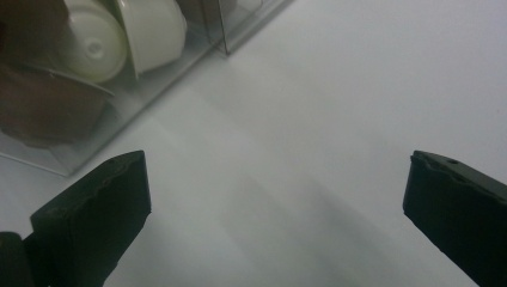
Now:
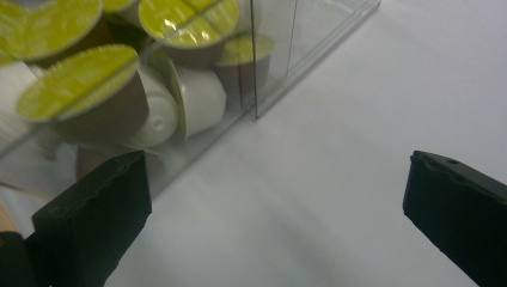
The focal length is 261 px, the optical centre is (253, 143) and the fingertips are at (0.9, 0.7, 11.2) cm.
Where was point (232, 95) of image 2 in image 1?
[194, 25]
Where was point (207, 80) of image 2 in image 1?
[160, 2]
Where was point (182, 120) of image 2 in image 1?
[129, 50]
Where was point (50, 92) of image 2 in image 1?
out of view
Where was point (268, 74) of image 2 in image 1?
[237, 3]
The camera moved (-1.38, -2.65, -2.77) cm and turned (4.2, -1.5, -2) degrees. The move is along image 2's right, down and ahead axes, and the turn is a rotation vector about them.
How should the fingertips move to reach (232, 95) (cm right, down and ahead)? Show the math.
In image 1: (194, 25)
Lens distortion: small
Corrected for the turn = (194, 25) rotated by (-4.2, 1.5, 2) degrees = (206, 46)
Shift in y = 46 - 95 = -49 px
Pixels from centre = 46 - 143 = -97 px
Depth = (focal length * move down - pixels from centre * move ahead) / shift = (261 * (-2.65) - (-97) * (-2.77)) / (-49) = (-691.65 - 268.69) / (-49) = -960.34 / (-49) = 19.6 cm
Right of the camera = (x - centre x) * depth / focal length = (232 - 253) * 19.6 / 261 = -1.6 cm
Down from the camera = (y - centre y) * depth / focal length = (95 - 143) * 19.6 / 261 = -3.6 cm
Offset = (right, down, depth) - fingertips = (-1.6, -3.6, 19.6) - (0.9, 0.7, 11.2) = (-2.5, -4.3, 8.4) cm
Between the fingers? no
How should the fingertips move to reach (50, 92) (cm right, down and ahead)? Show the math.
In image 1: out of view, so can't triangulate
Depth by eye ≈ 10.6 cm
Right of the camera = (x - centre x) * depth / focal length = (50 - 253) * 10.6 / 261 = -8.2 cm
Down from the camera = (y - centre y) * depth / focal length = (92 - 143) * 10.6 / 261 = -2.1 cm
Offset = (right, down, depth) - fingertips = (-8.2, -2.1, 10.6) - (0.9, 0.7, 11.2) = (-9.1, -2.8, -0.6) cm
Between the fingers? no
